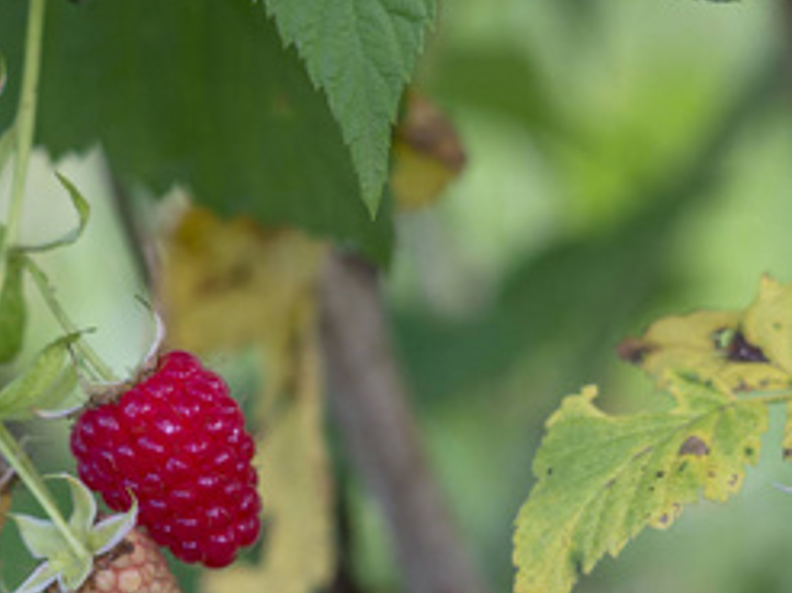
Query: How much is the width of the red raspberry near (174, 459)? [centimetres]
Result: Around 1.9cm across.
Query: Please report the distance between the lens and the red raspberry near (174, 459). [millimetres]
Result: I'd say 216mm.
